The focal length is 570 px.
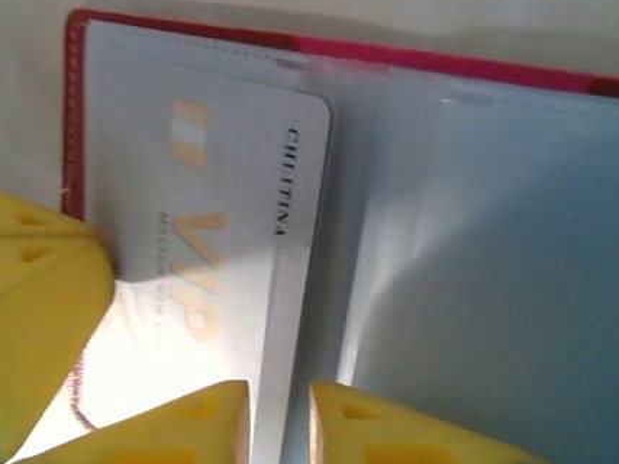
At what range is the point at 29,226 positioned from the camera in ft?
0.357

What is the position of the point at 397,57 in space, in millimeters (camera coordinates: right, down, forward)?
(13, -27, 86)

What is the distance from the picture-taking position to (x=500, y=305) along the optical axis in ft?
0.265

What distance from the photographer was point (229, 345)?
109 mm

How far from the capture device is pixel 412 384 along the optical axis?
9.1 centimetres

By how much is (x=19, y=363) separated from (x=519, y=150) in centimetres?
8.7

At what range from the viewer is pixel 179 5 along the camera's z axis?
107 millimetres

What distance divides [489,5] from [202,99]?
0.050 meters

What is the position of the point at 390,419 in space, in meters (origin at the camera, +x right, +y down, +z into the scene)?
(0.011, 0.025, 0.079)

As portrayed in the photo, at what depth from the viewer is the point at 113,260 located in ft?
0.404

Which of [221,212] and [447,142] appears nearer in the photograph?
[447,142]

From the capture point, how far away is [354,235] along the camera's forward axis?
0.301 ft

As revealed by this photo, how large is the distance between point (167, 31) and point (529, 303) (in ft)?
0.267

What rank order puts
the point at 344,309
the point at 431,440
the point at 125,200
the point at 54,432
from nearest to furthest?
the point at 431,440 → the point at 344,309 → the point at 125,200 → the point at 54,432

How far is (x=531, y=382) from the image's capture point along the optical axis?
0.082 metres

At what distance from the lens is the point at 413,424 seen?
7.7 centimetres

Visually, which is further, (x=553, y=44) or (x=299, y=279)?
(x=299, y=279)

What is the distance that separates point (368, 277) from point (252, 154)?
0.093 feet

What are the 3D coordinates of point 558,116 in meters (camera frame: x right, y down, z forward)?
(0.032, -0.015, 0.073)

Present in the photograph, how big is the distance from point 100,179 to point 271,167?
1.80 inches

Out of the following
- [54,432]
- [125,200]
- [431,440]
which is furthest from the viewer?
[54,432]

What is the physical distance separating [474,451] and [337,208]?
0.041 meters
